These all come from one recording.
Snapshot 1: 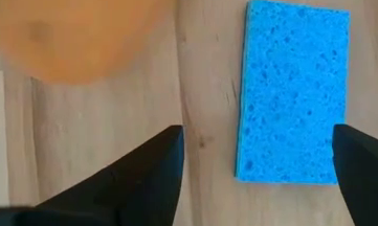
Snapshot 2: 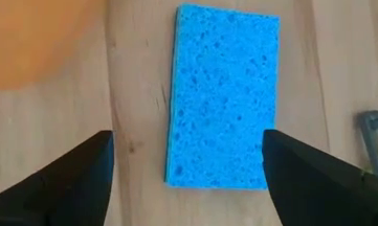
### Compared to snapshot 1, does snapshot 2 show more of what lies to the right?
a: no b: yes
b

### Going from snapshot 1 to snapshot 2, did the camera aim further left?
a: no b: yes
a

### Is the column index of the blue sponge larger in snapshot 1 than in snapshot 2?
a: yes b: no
a

